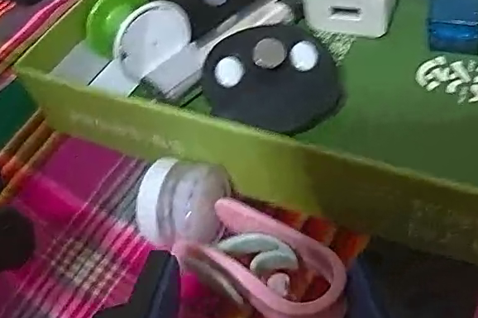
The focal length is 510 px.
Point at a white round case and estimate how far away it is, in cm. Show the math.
Pixel: (179, 201)
Edges: (176, 243), (187, 161)
Size in pixels = √((187 - 176)² + (243 - 161)²) = 83 px
True size ≈ 2.4 cm
Depth = focal length · true size / size in pixels = 510 · 2.4 / 83 = 14.7 cm
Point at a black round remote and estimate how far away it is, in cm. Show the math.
Pixel: (272, 79)
Edges: (205, 58), (344, 93)
Size in pixels = √((344 - 205)² + (93 - 58)²) = 143 px
True size ≈ 4.9 cm
Depth = focal length · true size / size in pixels = 510 · 4.9 / 143 = 17.5 cm
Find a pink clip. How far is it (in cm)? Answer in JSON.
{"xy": [280, 282], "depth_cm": 12.6}
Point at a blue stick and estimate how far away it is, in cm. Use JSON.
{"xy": [456, 1], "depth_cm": 18.2}
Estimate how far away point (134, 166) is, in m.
0.182
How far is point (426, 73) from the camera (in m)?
0.180
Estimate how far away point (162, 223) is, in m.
0.138
